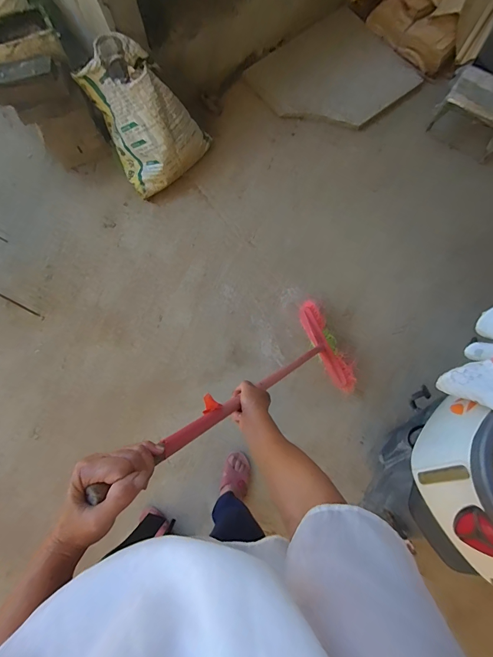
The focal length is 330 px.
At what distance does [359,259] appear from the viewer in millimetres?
1314

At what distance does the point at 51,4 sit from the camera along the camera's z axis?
164.4 cm

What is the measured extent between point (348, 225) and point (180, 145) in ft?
2.356

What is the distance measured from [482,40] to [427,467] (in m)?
1.798

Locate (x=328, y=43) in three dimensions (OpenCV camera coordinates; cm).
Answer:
(38.7, -134.0, 155.2)

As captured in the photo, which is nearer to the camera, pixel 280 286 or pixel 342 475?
pixel 342 475

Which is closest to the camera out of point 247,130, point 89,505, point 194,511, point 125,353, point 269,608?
point 269,608

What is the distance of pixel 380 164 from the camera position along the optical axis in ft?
4.473

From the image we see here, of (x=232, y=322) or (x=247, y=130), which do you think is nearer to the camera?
(x=232, y=322)

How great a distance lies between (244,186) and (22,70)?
0.816m

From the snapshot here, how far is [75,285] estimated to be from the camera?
4.209 ft

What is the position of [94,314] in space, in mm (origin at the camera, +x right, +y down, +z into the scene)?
(-580, -53, 1261)

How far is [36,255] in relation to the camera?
1311 mm

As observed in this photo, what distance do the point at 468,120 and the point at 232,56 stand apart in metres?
1.029

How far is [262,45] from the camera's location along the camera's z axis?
4.949 ft

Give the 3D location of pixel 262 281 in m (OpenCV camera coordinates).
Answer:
(0.062, -0.189, 1.312)

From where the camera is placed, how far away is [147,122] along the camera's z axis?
1.170 m

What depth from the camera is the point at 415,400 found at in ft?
3.544

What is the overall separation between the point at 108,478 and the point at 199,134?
135.1 cm

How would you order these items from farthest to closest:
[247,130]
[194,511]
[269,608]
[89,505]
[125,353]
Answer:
[247,130] > [125,353] > [194,511] > [89,505] > [269,608]

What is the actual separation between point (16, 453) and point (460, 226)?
6.281 ft

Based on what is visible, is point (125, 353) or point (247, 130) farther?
point (247, 130)

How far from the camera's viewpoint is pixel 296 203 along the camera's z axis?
4.363 ft
